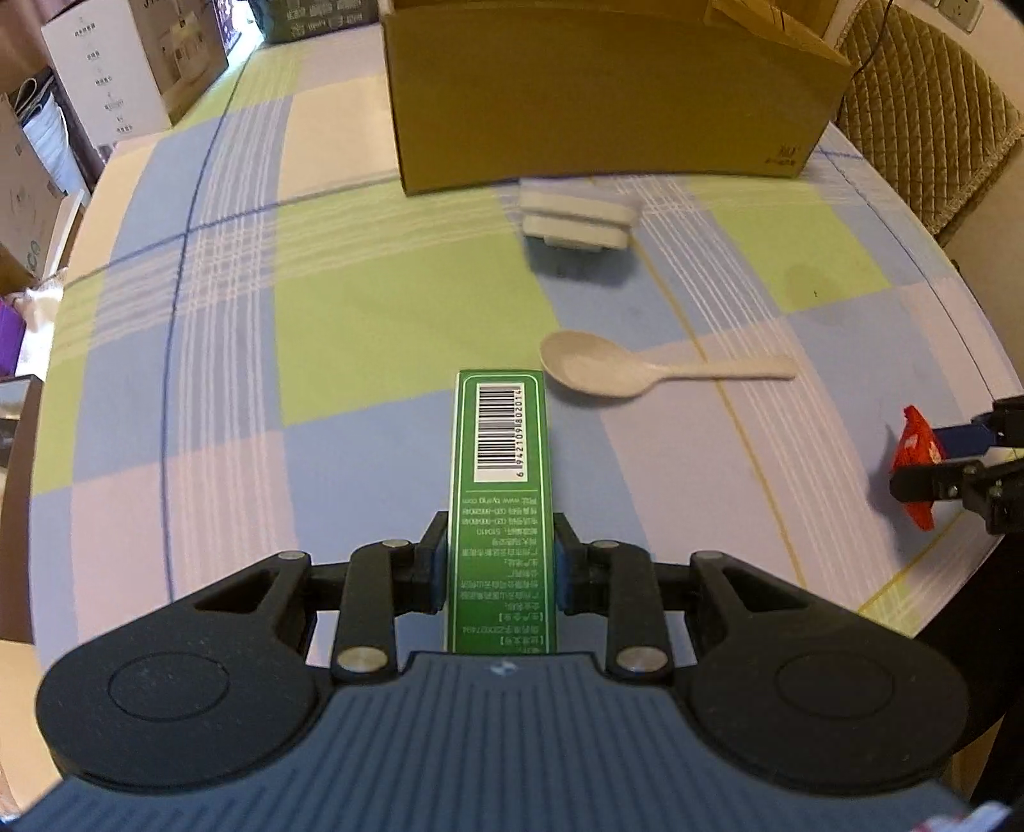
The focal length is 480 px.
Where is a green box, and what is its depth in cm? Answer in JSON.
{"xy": [499, 521], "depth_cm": 11.8}
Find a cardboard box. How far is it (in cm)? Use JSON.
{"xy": [510, 88], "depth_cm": 22.5}
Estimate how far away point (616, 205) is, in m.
0.214
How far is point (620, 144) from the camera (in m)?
0.280
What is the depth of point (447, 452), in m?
0.213
